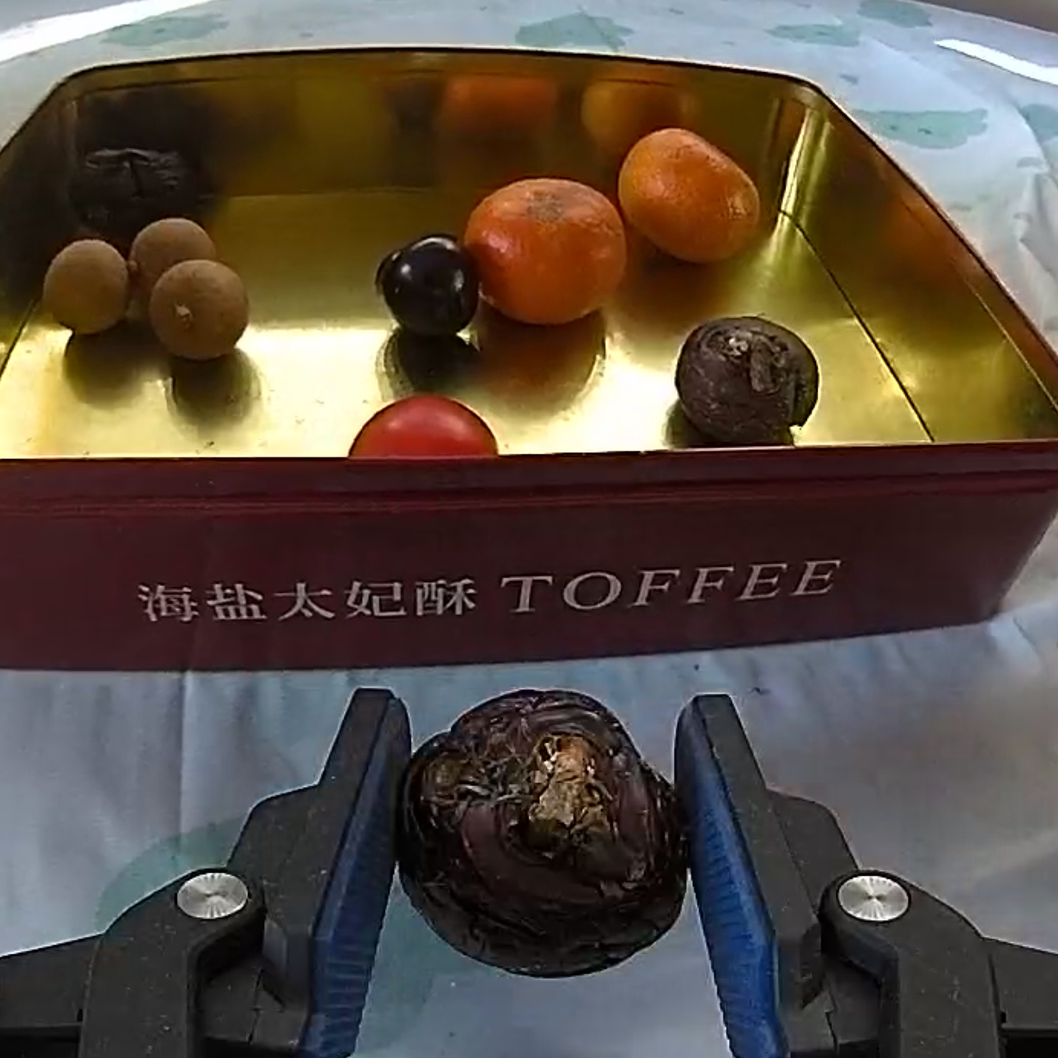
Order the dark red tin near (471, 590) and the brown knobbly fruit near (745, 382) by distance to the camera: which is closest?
the dark red tin

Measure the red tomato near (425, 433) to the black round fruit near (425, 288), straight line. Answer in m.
approx. 0.061 m

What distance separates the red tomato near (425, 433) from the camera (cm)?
approx. 17.4 cm

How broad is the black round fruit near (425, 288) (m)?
approx. 0.023 m

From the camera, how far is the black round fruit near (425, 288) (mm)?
approx. 223 mm

